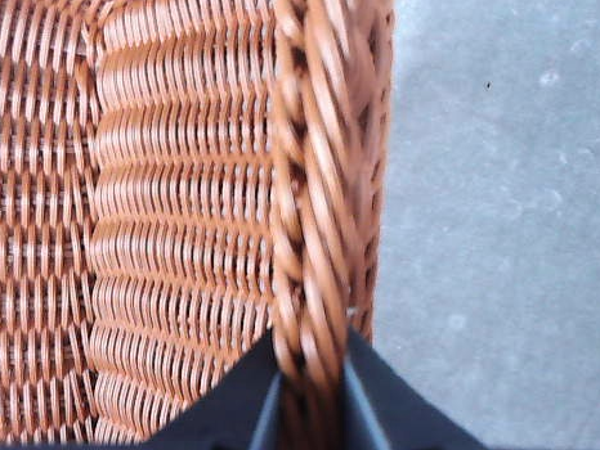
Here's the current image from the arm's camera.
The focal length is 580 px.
How far are the basket at (153,174) and pixel (40,124) from each other? (in cm) Format: JSON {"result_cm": 5.7}
the depth at the basket at (153,174)? (in cm) Format: JSON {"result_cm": 22.8}
Pixel (134,217) is how far from the camera? (in cm) Format: JSON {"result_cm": 23.4}
From where this photo was taken, how far away is pixel (582,175)? (in cm) Format: JSON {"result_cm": 36.6}
Length of the straight line joining pixel (134,217) and pixel (589,52)? (in cm) Format: JSON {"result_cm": 32.9}
Say the depth of pixel (589,52). (in cm) Format: JSON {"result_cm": 39.3}
How far is pixel (200,320) to pixel (83,319)? (in cm) Format: JSON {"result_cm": 7.1}
Please give distance of pixel (372,280) from pixel (582,175). (in cm) Format: JSON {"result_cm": 28.0}
